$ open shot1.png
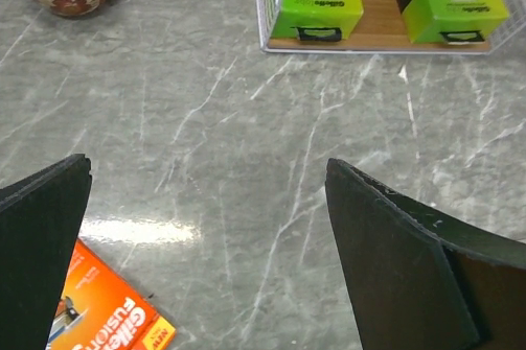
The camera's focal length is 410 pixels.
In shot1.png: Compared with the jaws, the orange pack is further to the left in the image.
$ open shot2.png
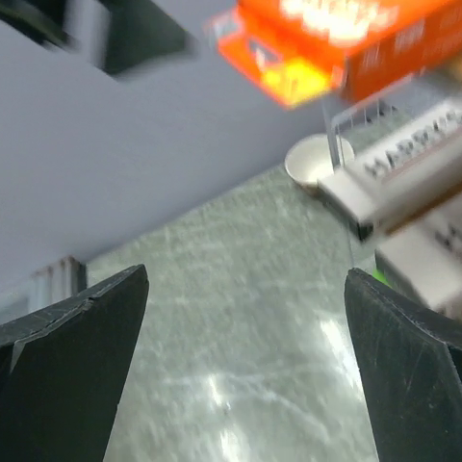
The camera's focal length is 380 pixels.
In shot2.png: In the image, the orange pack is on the right.
